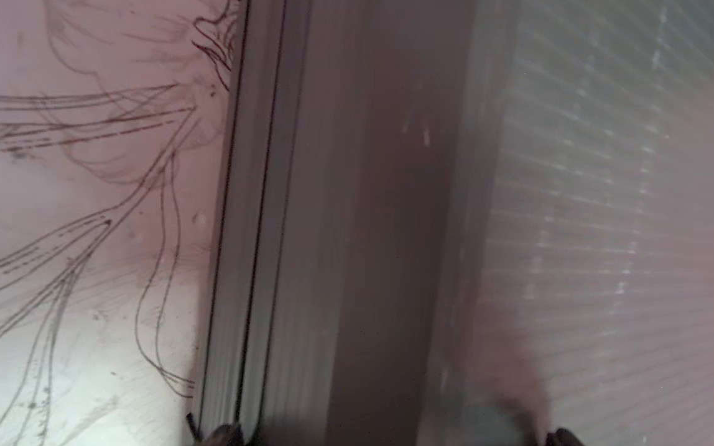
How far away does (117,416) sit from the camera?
0.138 meters

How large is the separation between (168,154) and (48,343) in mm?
60

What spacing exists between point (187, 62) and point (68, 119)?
0.117 ft

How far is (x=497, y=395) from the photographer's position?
80 mm

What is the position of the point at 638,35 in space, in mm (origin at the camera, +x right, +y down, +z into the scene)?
(64, -40, 89)

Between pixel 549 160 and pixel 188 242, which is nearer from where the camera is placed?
pixel 549 160

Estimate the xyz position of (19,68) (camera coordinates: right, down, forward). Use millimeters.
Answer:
(-86, -38, 116)

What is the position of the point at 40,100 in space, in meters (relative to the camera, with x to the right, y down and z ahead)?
(-0.083, -0.031, 0.119)

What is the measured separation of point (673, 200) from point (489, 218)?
7.5 cm

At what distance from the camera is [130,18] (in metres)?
0.127

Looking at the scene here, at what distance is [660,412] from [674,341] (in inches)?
0.85

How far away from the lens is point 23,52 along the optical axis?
0.116m

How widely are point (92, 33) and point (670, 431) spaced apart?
21.2 cm

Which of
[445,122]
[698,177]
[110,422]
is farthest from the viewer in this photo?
[110,422]

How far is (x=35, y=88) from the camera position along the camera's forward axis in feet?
0.389

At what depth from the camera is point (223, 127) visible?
143 mm

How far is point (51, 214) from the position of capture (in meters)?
0.124

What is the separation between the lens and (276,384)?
0.087 metres

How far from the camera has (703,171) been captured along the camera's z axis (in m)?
0.117

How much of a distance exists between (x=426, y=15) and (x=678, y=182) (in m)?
0.094

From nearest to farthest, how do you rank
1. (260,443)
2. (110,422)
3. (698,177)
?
(260,443), (698,177), (110,422)

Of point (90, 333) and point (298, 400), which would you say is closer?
point (298, 400)
